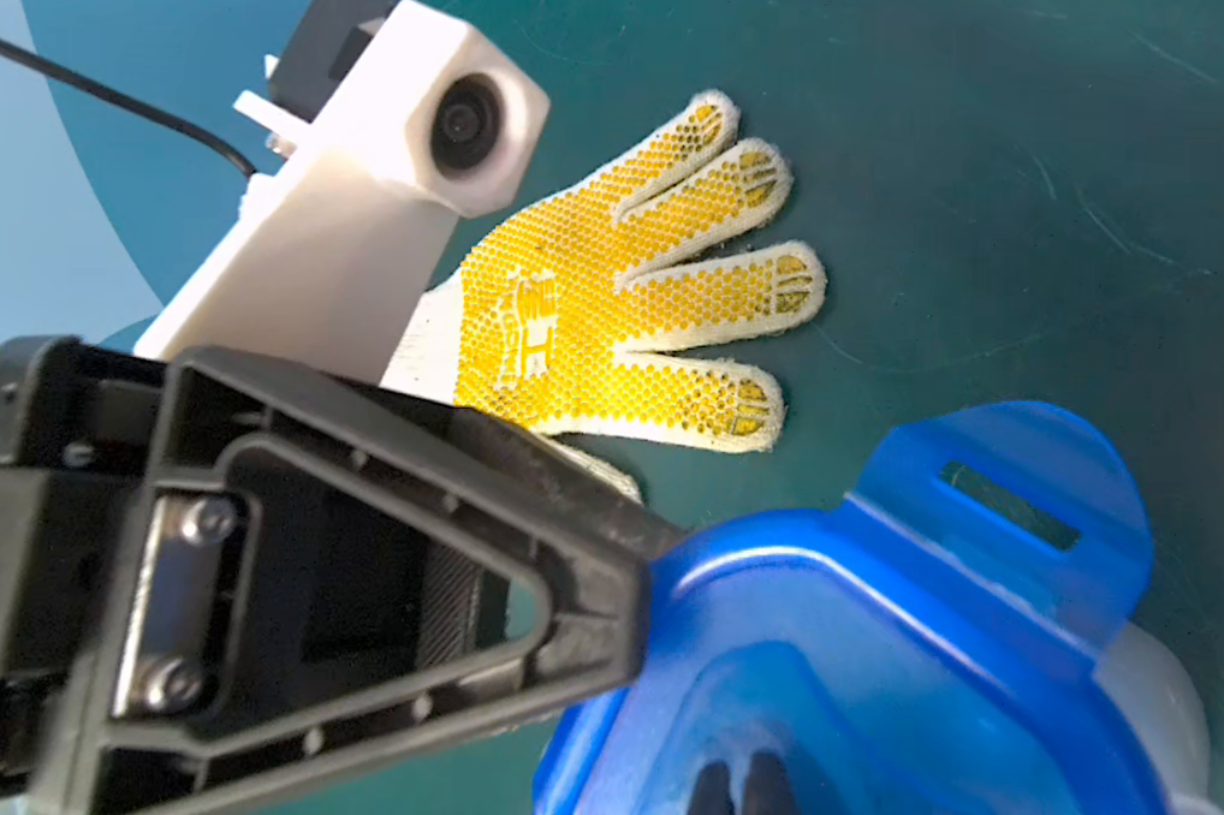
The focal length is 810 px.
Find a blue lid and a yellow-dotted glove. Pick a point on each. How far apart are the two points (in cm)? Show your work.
Blue lid: at (878, 638), depth ≈ 9.5 cm
Yellow-dotted glove: at (565, 314), depth ≈ 34.0 cm
Difference in the image plane ≈ 9.7 cm
Depth difference = 34.0 - 9.5 = 24.5 cm
Straight-line distance = √(difference in the image plane² + depth difference²) = √(9.7² + 24.5²) = 26.4 cm
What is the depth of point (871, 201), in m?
0.278
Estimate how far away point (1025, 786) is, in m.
0.086
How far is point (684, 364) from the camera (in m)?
0.301
